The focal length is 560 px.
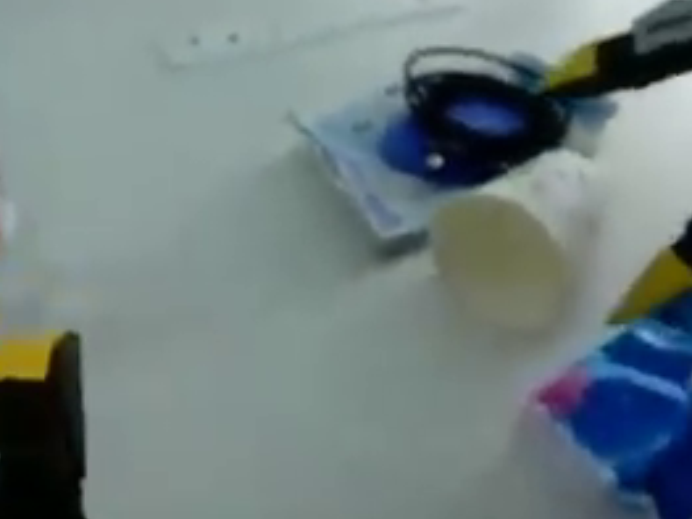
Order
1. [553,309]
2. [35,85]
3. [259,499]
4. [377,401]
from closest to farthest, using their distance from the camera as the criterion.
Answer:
[259,499] → [377,401] → [553,309] → [35,85]

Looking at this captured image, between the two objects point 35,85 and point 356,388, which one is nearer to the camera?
point 356,388

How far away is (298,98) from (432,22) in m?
0.176

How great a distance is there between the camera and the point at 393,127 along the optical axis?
13.66 inches

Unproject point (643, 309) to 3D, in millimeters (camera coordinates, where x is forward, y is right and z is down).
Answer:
(219, 126, 28)

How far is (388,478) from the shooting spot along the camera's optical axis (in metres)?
0.216

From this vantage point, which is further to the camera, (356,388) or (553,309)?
(553,309)

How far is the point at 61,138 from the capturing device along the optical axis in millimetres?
339

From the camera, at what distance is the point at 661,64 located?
0.220 m

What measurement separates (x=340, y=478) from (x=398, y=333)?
77 mm

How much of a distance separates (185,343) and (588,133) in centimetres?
29.1

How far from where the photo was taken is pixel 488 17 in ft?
1.601

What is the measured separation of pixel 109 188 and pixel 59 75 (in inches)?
6.02

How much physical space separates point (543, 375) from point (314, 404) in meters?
0.103

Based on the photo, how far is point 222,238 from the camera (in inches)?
11.62

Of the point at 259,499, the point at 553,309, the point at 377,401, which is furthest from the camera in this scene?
the point at 553,309

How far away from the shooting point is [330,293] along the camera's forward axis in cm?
27.5

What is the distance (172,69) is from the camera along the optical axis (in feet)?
1.313

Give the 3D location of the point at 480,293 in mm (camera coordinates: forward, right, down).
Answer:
(266, 64, 18)

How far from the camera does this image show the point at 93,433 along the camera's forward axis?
0.715 feet

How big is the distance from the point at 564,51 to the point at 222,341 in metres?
0.387

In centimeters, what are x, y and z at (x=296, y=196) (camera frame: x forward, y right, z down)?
(31.9, -2.9, -3.6)

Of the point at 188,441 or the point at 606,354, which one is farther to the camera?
the point at 606,354
